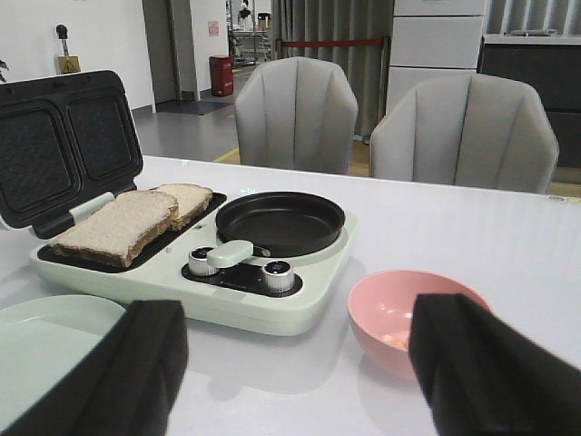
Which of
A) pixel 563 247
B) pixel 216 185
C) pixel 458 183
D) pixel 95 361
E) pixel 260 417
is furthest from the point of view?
pixel 458 183

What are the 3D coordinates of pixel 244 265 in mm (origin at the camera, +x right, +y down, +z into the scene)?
(-47, 63, 481)

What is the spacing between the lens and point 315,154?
6.097 ft

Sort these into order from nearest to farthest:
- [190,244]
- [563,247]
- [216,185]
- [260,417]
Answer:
[260,417], [190,244], [563,247], [216,185]

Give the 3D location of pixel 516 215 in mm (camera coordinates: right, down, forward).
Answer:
(382, 14, 754)

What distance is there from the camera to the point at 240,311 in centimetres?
43.0

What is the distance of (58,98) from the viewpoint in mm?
583

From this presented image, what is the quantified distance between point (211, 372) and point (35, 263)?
0.248 metres

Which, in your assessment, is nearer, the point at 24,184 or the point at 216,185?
the point at 24,184

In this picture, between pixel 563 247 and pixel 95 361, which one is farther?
pixel 563 247

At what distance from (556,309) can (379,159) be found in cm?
80.9

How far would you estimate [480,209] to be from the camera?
780 millimetres

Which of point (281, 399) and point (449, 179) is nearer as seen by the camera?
point (281, 399)

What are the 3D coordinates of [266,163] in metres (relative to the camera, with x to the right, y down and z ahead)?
(-0.091, -0.186, 1.867)

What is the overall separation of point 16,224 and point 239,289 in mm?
283

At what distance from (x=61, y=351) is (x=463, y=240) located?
0.544m

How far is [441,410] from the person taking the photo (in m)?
0.084

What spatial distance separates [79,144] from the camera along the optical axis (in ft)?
2.025

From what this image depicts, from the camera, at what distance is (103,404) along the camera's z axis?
0.070 metres

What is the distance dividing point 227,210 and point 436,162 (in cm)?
90.1

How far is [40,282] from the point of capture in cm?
57.4

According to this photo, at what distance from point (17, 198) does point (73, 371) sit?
1.749 ft

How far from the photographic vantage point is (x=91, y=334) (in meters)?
0.468
